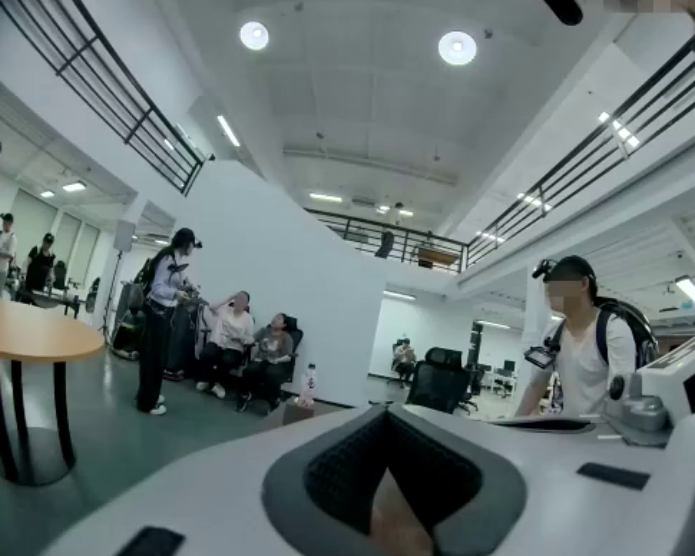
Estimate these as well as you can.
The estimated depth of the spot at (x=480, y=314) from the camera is 15.8 feet.
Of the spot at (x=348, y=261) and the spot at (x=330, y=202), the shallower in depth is the spot at (x=348, y=261).
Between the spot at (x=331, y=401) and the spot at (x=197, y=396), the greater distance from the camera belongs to the spot at (x=331, y=401).
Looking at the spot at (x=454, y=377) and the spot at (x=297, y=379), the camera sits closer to the spot at (x=454, y=377).
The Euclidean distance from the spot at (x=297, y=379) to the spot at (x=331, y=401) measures 1.8 feet.
